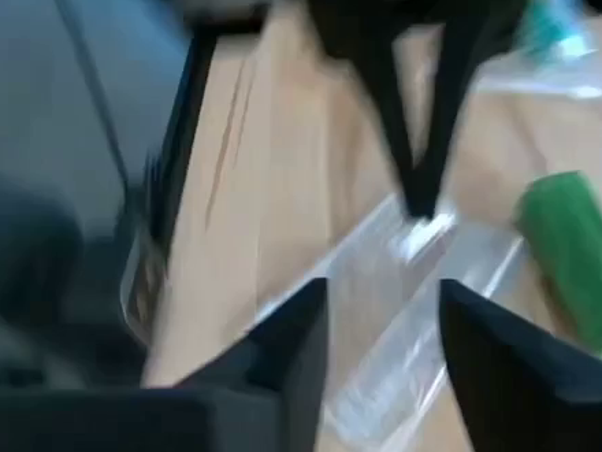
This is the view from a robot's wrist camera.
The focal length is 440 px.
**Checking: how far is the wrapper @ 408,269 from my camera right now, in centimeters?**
28 centimeters.

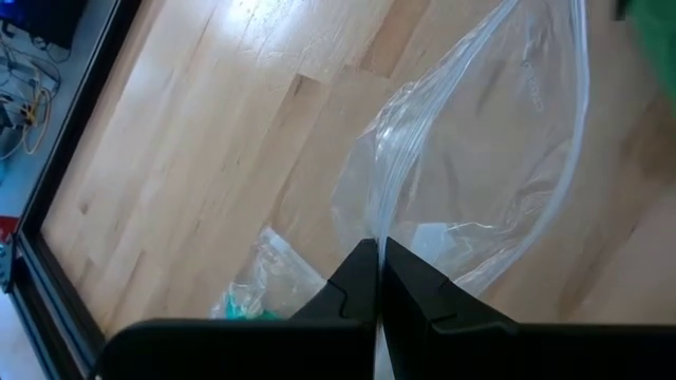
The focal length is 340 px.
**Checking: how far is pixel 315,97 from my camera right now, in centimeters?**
28 centimeters.

